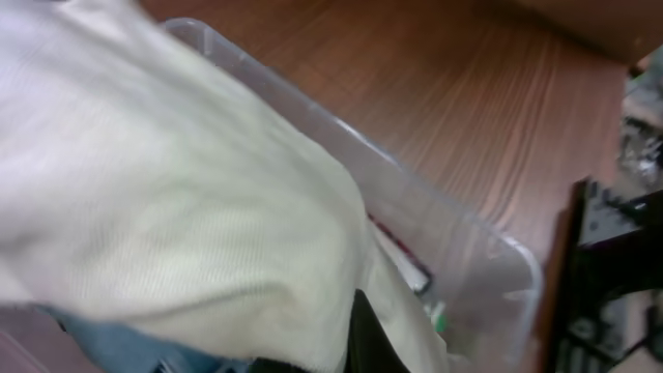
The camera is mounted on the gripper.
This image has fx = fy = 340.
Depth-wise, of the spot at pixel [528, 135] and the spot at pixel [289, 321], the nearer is the spot at pixel [289, 321].
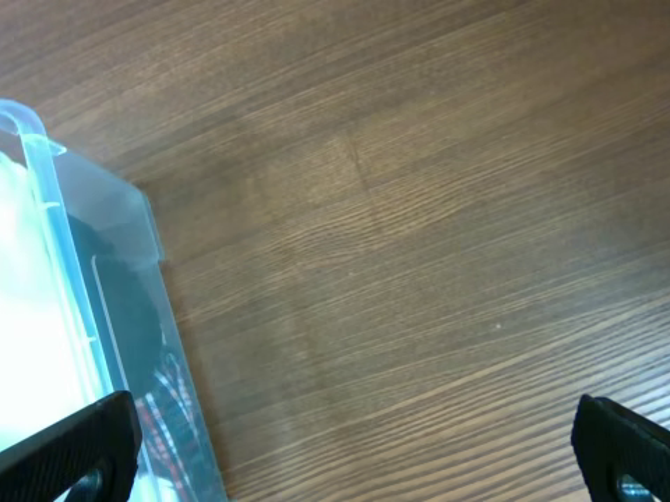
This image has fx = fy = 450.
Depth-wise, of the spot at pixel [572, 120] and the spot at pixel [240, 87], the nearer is the spot at pixel [572, 120].
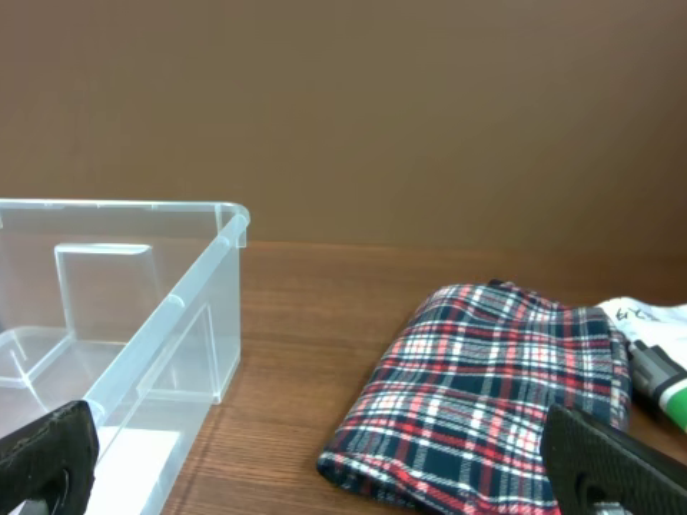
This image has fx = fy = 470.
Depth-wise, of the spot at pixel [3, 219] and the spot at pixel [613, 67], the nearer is the spot at pixel [3, 219].
